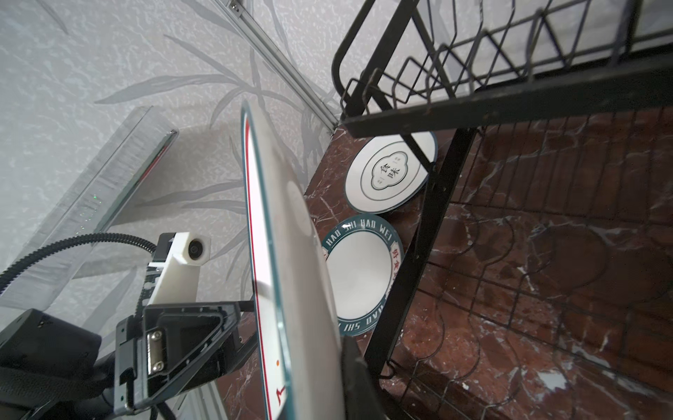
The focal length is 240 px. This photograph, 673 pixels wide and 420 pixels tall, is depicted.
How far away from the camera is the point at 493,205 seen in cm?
32.6

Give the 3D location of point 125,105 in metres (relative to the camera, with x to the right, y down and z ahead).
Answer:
(-0.409, -0.200, 0.475)

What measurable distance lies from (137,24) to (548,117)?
67.6 centimetres

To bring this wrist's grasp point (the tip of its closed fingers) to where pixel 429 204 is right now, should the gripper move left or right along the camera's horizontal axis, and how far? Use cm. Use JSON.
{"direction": "right", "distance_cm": 13.2}

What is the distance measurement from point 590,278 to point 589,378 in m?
0.09

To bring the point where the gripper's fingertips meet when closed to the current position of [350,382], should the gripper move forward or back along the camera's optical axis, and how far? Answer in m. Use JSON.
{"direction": "back", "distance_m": 0.026}

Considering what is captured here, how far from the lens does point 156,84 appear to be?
502 millimetres

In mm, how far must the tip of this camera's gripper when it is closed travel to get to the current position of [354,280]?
327

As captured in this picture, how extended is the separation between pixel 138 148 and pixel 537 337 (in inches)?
23.88

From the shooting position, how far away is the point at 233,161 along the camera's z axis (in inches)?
24.39

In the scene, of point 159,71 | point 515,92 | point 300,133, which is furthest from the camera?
point 300,133

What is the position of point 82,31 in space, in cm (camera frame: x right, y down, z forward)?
(-44.5, -30.4, 42.6)

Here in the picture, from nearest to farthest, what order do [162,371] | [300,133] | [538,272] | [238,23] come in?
[162,371] → [538,272] → [238,23] → [300,133]

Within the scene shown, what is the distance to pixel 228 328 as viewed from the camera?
18.4 cm

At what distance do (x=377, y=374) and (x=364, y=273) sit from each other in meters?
0.15

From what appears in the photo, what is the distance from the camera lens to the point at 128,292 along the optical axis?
52.0 centimetres

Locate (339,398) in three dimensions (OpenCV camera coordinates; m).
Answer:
(0.003, 0.051, 0.069)

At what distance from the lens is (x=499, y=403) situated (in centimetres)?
23.7

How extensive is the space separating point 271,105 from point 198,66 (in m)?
0.18

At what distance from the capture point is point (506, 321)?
0.26 meters

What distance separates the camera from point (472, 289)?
0.30 m

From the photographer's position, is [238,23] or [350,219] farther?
[238,23]

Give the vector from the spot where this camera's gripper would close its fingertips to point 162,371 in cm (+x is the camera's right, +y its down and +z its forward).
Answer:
(-12.7, 6.3, 8.4)

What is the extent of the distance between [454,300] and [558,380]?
4.23 inches

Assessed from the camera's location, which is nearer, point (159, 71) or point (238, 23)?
point (159, 71)

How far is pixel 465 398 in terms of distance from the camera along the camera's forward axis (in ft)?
0.84
